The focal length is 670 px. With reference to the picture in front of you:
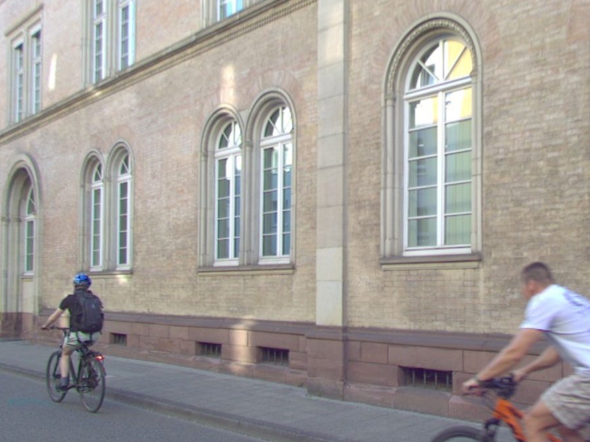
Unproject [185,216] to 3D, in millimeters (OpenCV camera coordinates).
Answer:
(-1980, -66, 12793)

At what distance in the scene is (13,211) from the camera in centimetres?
2081

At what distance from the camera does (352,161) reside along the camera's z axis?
8.90m

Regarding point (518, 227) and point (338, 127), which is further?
point (338, 127)

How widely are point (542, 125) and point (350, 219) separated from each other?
9.77 feet

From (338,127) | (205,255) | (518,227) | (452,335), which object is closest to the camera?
(518,227)

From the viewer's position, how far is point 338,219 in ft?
29.2

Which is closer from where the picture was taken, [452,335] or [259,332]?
[452,335]

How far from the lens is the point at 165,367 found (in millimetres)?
12535

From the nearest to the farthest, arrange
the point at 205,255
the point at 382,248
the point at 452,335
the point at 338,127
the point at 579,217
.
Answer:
the point at 579,217, the point at 452,335, the point at 382,248, the point at 338,127, the point at 205,255

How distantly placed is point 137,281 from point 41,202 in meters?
5.76

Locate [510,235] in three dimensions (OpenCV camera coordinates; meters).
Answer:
(2.31, 0.14, 6.90)

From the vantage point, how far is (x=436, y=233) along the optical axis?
864 centimetres

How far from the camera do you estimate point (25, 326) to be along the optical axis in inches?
801

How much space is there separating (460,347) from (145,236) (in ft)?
27.4

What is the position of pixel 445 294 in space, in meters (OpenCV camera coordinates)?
(1.75, 0.83, 7.52)

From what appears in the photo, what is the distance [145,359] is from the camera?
13363 millimetres

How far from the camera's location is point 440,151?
8011 mm

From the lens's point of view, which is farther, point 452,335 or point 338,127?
point 338,127

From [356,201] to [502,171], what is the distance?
227cm

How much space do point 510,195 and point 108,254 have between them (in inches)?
421

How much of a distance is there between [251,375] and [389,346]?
10.9 ft

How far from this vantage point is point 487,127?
7225mm
